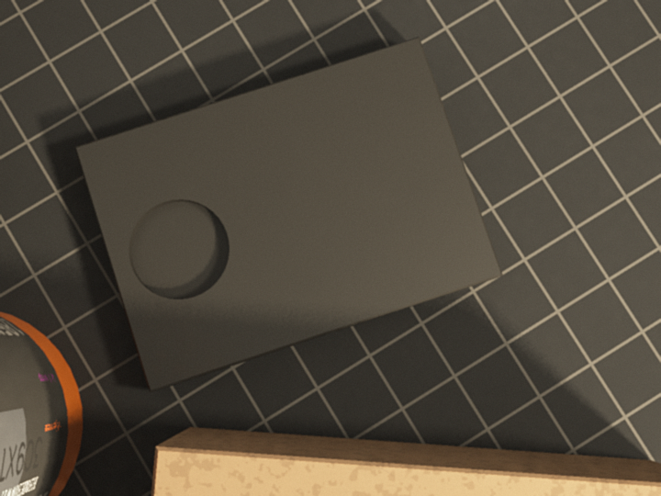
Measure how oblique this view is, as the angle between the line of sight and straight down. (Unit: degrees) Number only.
6

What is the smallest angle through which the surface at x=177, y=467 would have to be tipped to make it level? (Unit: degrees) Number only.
0

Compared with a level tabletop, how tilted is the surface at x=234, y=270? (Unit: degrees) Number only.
0

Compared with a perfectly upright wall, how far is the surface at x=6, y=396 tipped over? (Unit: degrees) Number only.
0

